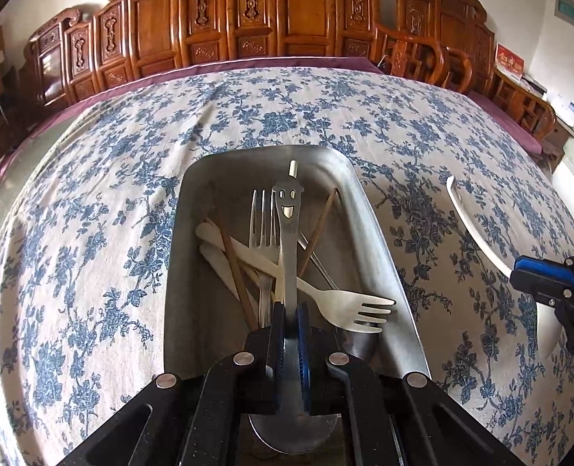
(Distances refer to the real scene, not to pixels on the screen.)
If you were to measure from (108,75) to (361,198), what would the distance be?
1.422 meters

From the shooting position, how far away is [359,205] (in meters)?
0.164

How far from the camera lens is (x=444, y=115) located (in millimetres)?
389

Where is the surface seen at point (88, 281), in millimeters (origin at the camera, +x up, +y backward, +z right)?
(-41, -171, -180)

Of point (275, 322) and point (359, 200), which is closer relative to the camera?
point (275, 322)

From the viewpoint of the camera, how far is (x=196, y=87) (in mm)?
416

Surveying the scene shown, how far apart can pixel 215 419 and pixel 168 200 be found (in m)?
0.219

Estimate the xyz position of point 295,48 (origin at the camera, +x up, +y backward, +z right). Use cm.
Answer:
(85.6, -92.6, 3.3)

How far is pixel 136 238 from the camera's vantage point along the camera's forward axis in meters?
0.198

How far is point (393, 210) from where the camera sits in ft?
0.734

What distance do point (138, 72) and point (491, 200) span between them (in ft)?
4.600

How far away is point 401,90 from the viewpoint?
1.445 ft

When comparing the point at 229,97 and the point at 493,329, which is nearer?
the point at 493,329

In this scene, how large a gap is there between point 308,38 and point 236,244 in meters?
1.167

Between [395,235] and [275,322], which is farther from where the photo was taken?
[395,235]

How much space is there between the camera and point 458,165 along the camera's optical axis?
11.16 inches

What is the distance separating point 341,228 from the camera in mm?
206

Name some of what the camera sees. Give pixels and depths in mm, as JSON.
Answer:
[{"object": "metal spoon", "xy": [289, 247], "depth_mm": 144}, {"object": "grey metal tray", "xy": [377, 231], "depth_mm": 141}, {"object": "pale plastic fork", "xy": [348, 303], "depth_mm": 143}, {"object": "metal fork", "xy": [262, 223], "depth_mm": 173}]
